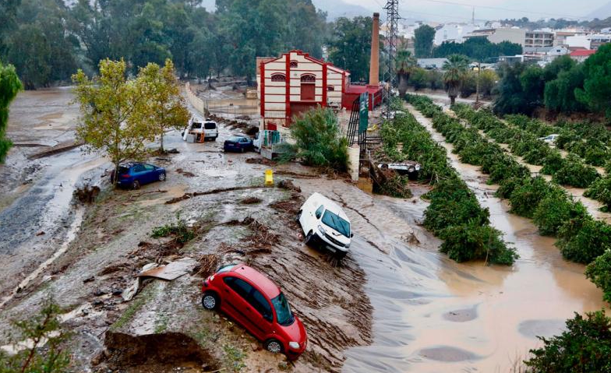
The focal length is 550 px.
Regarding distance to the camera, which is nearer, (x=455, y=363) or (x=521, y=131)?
(x=455, y=363)

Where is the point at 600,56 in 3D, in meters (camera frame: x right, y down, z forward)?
(32.70, -14.43, 60.53)

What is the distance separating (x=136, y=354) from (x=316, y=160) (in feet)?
69.4

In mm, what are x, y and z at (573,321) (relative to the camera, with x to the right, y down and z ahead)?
(6513, 3299, 13266)

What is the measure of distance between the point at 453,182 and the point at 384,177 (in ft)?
12.9

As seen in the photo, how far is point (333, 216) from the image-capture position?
754 inches

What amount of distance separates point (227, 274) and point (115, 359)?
279 centimetres

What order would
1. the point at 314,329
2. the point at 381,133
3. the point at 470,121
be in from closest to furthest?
1. the point at 314,329
2. the point at 381,133
3. the point at 470,121

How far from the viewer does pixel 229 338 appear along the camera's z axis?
37.9 feet

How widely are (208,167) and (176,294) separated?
64.9 feet

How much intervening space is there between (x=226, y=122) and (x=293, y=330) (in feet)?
143

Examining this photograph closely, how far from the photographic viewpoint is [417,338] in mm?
15441

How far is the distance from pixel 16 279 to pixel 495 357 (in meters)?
15.4

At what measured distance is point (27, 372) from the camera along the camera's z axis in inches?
280

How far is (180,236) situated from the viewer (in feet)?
60.4

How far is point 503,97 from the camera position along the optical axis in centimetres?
7749

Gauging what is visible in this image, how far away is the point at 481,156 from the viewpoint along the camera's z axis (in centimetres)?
4442

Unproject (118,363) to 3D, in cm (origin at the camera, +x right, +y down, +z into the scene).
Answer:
(-371, 352, 1097)

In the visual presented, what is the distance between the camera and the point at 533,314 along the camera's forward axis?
17.4 m

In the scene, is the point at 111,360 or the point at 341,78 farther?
the point at 341,78

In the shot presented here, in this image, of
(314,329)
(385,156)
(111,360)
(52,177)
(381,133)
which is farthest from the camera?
(381,133)

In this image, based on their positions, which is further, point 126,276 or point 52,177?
point 52,177

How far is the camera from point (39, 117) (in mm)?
57001
